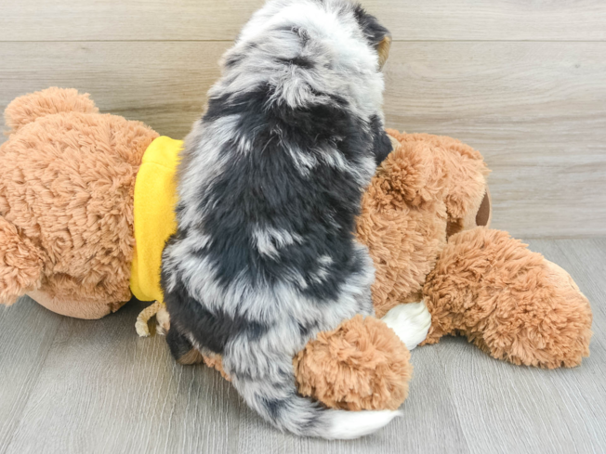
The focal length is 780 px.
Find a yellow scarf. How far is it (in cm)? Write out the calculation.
Position in the image: (153, 215)
Edge pixels: (144, 299), (163, 136)
Apparent span = √((163 − 144)² + (299 − 136)²) = 164 px
Actual span ≈ 11.9 cm
Distance from the camera = focal length × actual span ÷ apparent span = 780 × 11.9 ÷ 164 = 56.6 cm
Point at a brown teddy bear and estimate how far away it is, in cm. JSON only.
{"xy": [401, 227], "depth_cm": 56.6}
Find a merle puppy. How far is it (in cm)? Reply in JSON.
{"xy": [282, 204], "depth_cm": 50.2}
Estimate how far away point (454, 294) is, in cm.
59.2
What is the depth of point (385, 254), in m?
0.57
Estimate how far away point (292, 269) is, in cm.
50.2
